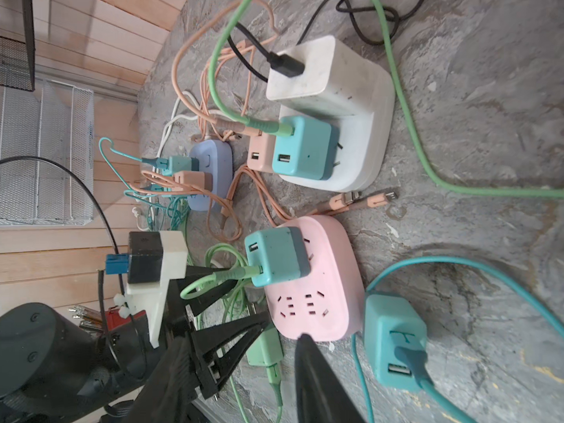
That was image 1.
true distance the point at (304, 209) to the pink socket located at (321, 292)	3 in
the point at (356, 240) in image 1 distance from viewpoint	10 in
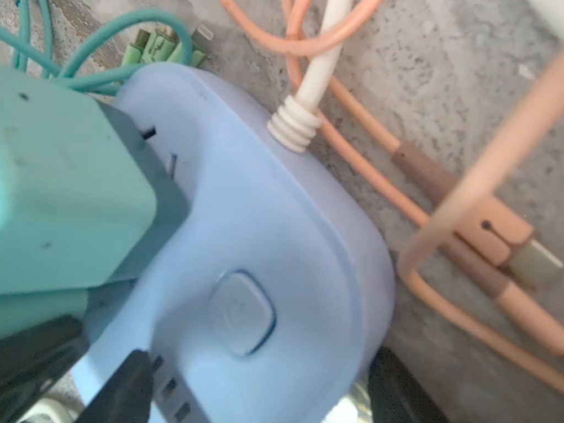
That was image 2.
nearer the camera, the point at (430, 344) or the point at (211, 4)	the point at (430, 344)
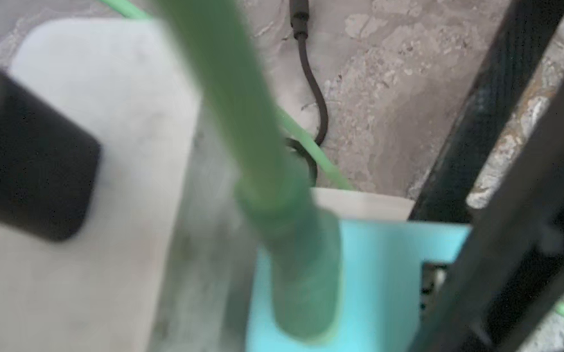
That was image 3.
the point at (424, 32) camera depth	7 in
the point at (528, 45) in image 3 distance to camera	3 in
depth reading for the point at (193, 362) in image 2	4 in
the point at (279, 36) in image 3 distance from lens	7 in
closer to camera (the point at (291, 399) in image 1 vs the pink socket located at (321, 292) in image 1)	the pink socket located at (321, 292) in image 1
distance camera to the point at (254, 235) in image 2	3 in
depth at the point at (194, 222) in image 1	18 in
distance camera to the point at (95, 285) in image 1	26 in
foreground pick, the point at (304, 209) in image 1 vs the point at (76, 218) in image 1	the point at (304, 209) in image 1
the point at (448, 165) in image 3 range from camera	3 in
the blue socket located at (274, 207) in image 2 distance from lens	3 in
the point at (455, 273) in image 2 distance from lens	4 in
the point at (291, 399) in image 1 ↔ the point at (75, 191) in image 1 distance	25 in
